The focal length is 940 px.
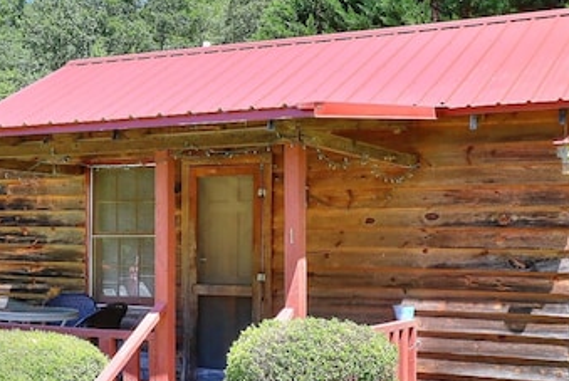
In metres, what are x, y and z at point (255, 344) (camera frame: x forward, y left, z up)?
(5.46, 0.17, -0.90)

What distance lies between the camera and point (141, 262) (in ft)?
32.1

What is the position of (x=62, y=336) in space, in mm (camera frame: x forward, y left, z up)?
(6488, 1554, -1023)

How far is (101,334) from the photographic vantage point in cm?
684

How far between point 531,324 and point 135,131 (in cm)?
356

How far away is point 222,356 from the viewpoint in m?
9.16

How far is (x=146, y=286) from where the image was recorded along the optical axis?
9.75 m

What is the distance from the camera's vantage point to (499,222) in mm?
7949

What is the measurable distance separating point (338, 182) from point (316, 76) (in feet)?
4.80

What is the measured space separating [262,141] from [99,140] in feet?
4.50

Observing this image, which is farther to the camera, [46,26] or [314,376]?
[46,26]

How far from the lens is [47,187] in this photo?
1028cm

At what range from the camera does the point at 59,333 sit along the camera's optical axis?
6839mm

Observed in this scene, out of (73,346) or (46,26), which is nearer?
(73,346)

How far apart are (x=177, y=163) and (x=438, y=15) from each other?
13.1 meters

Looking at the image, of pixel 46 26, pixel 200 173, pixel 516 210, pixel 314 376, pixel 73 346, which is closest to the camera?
pixel 314 376

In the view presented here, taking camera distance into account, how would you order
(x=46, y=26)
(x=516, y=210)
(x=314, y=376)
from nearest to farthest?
1. (x=314, y=376)
2. (x=516, y=210)
3. (x=46, y=26)

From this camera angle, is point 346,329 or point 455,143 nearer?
point 346,329

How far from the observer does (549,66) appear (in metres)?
8.32

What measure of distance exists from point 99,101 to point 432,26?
145 inches

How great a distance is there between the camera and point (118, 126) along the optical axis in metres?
6.63

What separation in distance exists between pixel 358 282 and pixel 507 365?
145 centimetres

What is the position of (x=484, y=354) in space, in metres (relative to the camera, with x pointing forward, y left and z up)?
(7.90, -1.65, -1.37)
